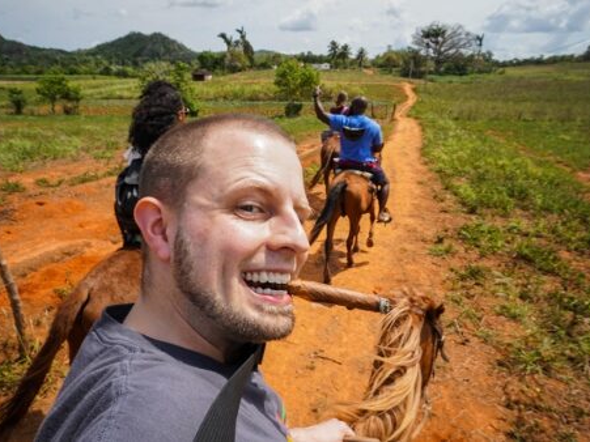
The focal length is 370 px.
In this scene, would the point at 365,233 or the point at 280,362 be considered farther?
the point at 365,233

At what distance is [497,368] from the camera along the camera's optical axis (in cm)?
468

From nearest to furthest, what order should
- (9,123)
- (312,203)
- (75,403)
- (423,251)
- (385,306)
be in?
(75,403)
(385,306)
(423,251)
(312,203)
(9,123)

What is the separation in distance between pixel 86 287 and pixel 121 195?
918 mm

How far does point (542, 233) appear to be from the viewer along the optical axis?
8.75 metres

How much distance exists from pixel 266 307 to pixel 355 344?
4.16 metres

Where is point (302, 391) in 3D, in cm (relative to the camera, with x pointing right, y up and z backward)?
(9, -202, -435)

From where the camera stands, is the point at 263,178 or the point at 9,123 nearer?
the point at 263,178

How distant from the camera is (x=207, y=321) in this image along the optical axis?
3.94 ft

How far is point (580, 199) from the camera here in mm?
11177

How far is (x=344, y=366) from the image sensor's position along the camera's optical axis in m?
4.70

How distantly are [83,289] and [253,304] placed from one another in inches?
91.1

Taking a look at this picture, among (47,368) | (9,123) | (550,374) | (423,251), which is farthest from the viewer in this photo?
(9,123)

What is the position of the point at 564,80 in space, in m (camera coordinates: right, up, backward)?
(48.00, 25.07, -66.08)

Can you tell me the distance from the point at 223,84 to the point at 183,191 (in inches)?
2593

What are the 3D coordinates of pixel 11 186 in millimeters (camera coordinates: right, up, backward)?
(-8649, 1055, -11059)

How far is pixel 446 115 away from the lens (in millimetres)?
31879

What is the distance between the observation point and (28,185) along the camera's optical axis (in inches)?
466

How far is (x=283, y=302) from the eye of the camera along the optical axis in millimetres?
1311

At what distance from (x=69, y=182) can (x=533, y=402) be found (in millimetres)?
13245

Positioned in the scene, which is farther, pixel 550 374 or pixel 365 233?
pixel 365 233

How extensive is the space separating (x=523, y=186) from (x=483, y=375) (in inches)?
360

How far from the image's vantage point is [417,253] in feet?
25.3
